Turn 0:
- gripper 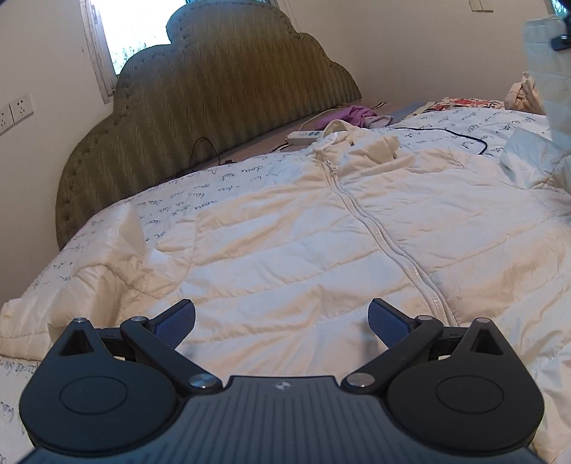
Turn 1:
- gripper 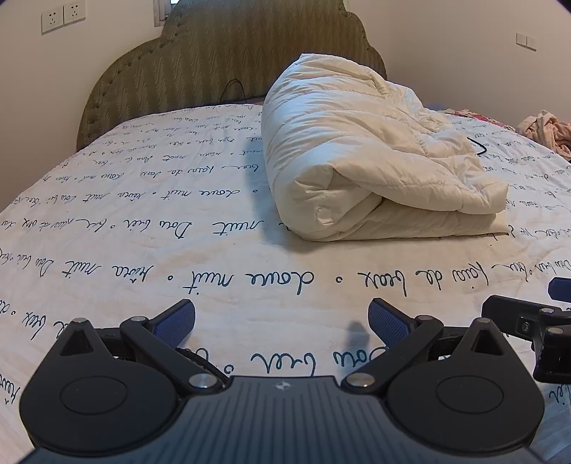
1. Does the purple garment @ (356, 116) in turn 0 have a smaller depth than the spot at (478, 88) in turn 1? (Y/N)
Y
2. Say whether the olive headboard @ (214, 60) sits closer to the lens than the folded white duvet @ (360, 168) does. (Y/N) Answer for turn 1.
N
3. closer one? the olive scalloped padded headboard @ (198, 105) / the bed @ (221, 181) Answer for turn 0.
bed
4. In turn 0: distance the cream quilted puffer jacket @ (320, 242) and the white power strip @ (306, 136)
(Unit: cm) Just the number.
71.4
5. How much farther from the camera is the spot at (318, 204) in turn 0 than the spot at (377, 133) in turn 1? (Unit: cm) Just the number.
7.8
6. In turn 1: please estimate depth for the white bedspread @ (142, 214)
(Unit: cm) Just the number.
26.4
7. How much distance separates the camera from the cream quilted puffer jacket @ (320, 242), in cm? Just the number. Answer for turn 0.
25.5
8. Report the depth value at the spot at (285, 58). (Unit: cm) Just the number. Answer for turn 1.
114.2
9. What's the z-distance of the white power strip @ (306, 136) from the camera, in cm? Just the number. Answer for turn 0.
88.2
